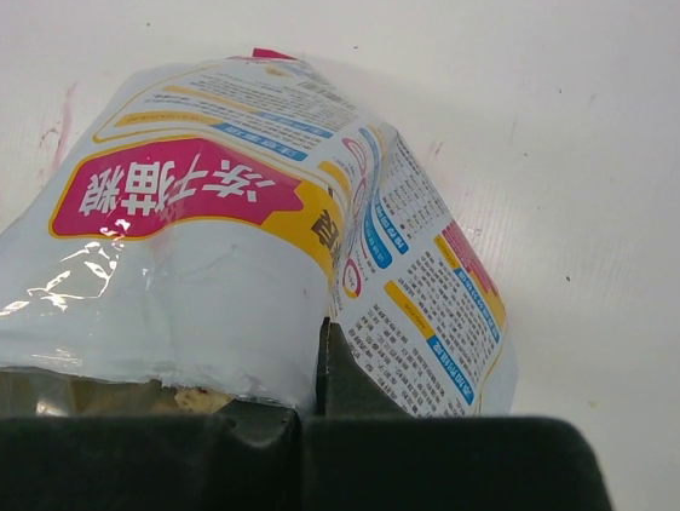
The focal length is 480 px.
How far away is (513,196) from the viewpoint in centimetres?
40.7

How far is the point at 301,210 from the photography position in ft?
0.445

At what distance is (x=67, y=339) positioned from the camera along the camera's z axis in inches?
4.58

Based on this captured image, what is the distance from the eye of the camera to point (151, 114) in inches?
6.73

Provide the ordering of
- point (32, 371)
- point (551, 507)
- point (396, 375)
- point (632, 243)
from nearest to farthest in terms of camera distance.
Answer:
point (551, 507)
point (32, 371)
point (396, 375)
point (632, 243)

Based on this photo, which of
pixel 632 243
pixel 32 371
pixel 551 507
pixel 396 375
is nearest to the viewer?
pixel 551 507

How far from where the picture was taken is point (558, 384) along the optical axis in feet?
1.333

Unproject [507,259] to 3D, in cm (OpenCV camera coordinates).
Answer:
(14.4, 0.4, 40.7)

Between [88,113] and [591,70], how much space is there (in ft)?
1.424

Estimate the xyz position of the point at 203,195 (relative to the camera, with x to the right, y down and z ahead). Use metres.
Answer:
(-0.038, -0.016, 0.132)

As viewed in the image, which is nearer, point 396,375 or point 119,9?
point 396,375

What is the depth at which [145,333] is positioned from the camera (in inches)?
4.35

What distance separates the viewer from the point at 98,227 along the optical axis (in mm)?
137

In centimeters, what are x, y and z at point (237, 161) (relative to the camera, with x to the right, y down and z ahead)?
(-3.0, -2.8, 14.2)

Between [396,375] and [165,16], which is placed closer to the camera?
[396,375]

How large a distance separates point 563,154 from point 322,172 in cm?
32.3

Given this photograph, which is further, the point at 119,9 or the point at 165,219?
the point at 119,9

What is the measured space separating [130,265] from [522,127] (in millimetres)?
369

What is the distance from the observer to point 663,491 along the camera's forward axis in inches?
15.91

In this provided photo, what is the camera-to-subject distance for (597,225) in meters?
0.406

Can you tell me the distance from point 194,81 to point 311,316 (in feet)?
0.448

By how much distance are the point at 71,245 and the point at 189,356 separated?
0.060 meters

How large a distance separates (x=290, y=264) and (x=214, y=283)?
0.065 feet
